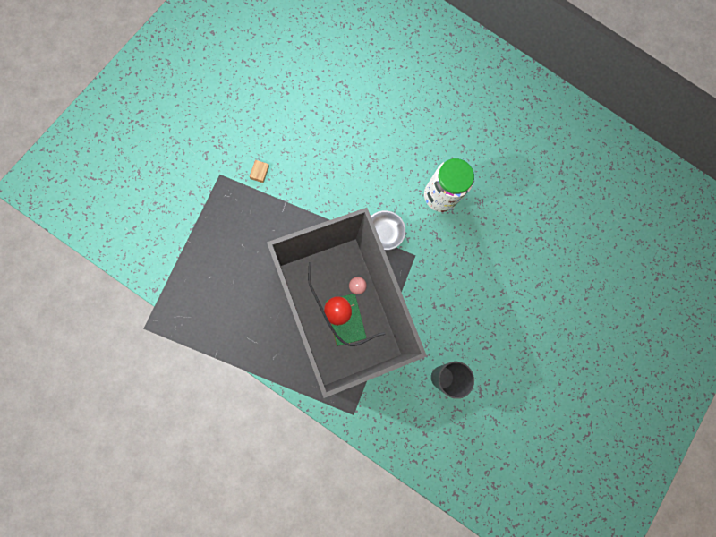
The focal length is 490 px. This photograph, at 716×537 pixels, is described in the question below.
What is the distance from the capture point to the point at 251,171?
1.130 metres

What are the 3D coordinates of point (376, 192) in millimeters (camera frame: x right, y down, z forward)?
(44, -181, 1164)

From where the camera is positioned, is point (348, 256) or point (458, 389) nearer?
point (458, 389)

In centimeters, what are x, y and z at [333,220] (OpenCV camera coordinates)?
(-4.6, -9.0, 91.5)

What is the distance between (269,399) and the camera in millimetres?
1676

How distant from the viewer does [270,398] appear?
1.677 m

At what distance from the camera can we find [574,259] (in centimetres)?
117.6

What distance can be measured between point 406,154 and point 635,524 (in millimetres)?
984

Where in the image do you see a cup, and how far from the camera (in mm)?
(454,379), 1087 mm

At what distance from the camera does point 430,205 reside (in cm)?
115.1

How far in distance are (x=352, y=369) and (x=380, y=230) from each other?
0.326m

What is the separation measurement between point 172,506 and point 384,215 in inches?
47.62

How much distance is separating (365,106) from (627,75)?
0.618m

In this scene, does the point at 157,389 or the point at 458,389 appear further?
the point at 157,389

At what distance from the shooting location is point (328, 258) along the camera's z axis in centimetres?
112.3

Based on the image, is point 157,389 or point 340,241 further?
point 157,389

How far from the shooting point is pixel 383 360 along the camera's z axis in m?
1.092

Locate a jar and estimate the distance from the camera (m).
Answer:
(448, 184), 1.036 m

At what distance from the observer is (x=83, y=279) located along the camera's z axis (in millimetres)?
1696

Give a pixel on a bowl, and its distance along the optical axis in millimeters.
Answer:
(389, 228), 1147 millimeters
